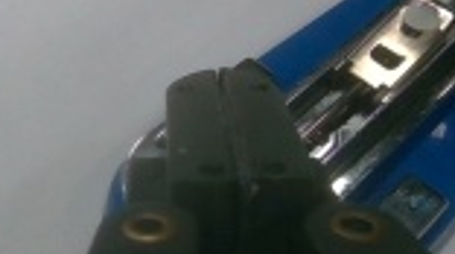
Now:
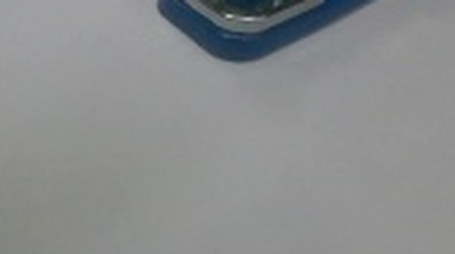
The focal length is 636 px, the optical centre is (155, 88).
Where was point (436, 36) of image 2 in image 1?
out of view
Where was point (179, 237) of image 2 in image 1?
out of view
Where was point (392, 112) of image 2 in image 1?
out of view
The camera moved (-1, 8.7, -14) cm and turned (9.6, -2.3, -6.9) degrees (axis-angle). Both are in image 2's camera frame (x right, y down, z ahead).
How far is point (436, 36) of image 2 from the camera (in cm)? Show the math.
Match in image 1: out of view, so can't triangulate
Depth by eye ≈ 26.0 cm
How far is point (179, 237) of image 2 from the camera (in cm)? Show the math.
Match in image 1: out of view, so can't triangulate
Depth by eye ≈ 18.6 cm
